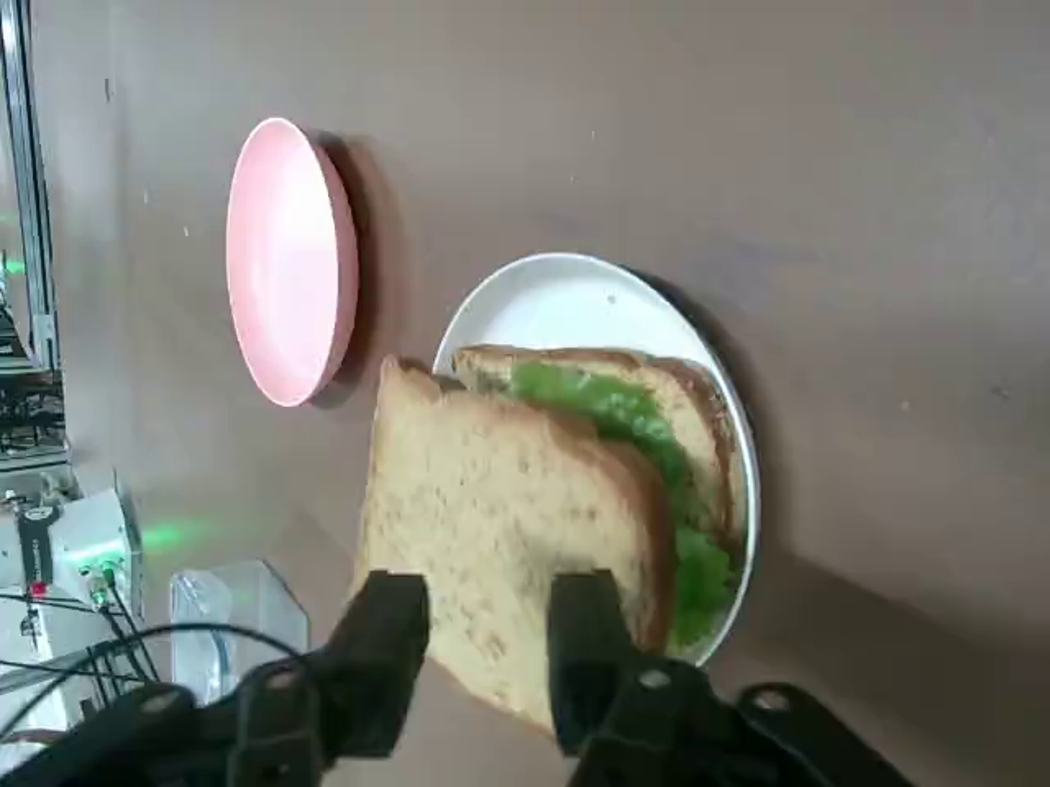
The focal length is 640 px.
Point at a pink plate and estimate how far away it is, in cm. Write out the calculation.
Pixel: (289, 222)
Endpoints: (292, 123), (292, 405)
Size in the image = 405 - 123 = 282 px
Real size ≈ 19.1 cm
Depth = focal length * real size / size in the image = 640 * 19.1 / 282 = 43.3 cm
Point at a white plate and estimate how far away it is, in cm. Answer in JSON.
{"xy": [545, 302], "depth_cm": 28.0}
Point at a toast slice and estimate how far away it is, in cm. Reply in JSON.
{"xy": [494, 492], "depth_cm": 22.6}
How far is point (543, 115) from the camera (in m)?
0.280
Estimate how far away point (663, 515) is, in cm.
19.9
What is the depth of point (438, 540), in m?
0.243
